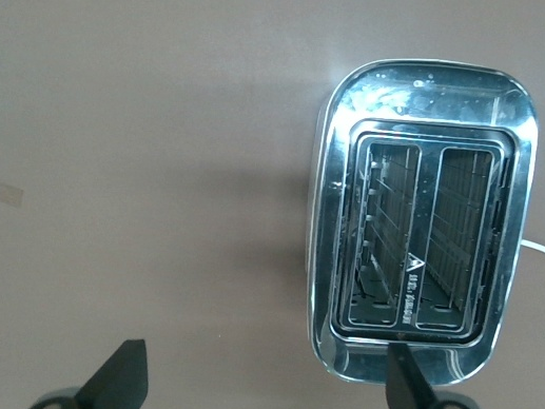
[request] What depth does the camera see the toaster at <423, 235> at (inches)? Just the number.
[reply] 11.5
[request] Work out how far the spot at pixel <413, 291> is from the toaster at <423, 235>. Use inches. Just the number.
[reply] 1.7
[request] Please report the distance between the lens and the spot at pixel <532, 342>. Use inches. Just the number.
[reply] 19.5
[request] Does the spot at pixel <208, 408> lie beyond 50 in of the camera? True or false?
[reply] false
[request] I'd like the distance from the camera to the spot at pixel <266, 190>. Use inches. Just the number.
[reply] 18.8
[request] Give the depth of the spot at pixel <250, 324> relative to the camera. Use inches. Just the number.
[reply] 20.2
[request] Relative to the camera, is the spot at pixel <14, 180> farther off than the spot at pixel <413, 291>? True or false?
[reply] true
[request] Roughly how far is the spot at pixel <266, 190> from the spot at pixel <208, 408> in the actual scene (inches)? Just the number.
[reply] 12.0
